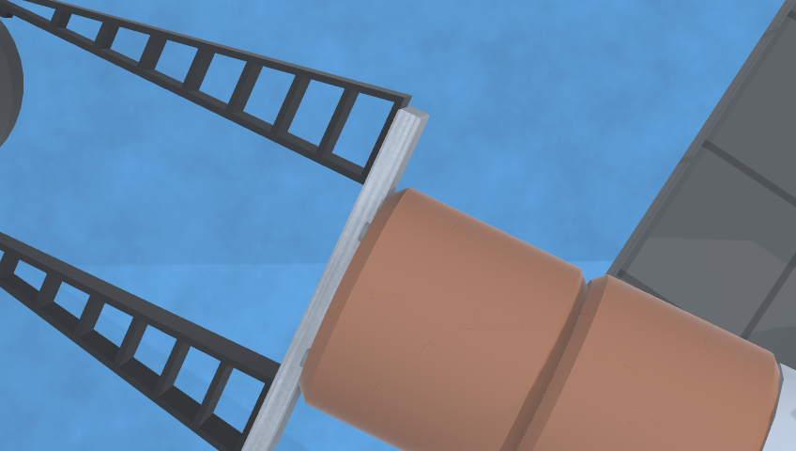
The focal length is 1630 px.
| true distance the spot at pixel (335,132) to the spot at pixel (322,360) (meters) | 0.06 |
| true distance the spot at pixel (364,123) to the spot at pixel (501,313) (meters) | 1.15 |
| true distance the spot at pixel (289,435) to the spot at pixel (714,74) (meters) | 0.52 |
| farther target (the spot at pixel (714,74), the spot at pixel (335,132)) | spot at pixel (714,74) |
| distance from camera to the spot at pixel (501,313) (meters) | 0.38 |
